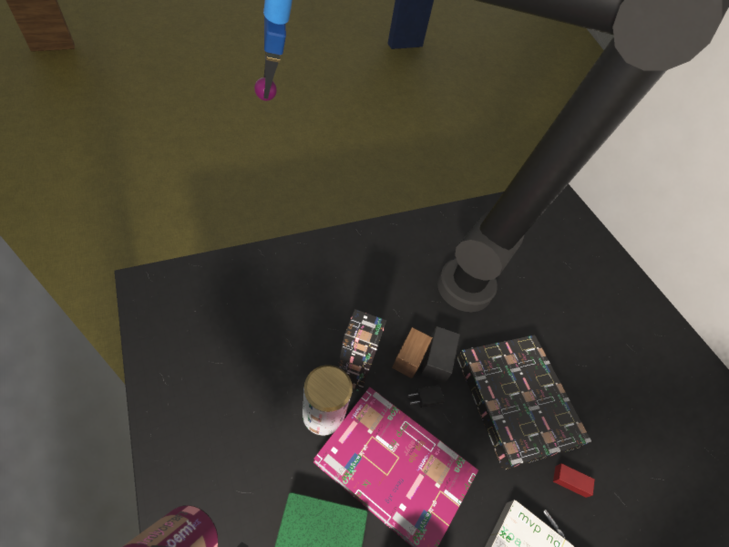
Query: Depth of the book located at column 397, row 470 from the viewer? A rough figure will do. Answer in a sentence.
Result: In this image, the depth of the book located at column 397, row 470 is roughly 64 cm.
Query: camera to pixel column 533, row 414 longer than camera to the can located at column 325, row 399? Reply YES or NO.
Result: YES
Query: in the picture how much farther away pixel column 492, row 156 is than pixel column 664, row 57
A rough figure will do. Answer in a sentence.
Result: The offset in depth of pixel column 492, row 156 relative to pixel column 664, row 57 is 221 cm.
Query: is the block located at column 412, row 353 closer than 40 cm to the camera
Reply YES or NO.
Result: NO
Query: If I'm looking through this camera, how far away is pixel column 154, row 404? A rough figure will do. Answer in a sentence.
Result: Pixel column 154, row 404 sits 67 cm from the camera.
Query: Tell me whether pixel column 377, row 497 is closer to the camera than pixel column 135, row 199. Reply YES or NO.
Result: YES
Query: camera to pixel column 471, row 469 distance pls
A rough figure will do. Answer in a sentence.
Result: Pixel column 471, row 469 has a depth from the camera of 66 cm.
